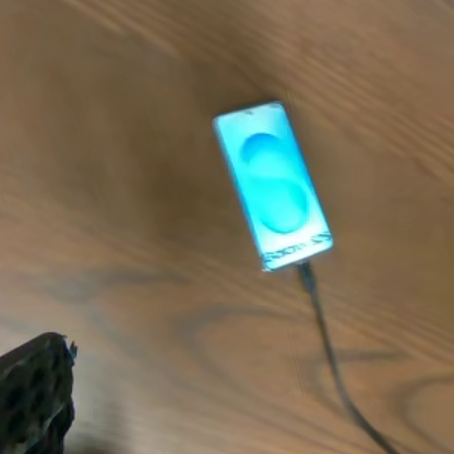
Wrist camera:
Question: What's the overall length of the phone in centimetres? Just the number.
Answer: 14.5

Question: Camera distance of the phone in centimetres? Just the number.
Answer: 44.4

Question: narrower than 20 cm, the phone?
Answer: Yep

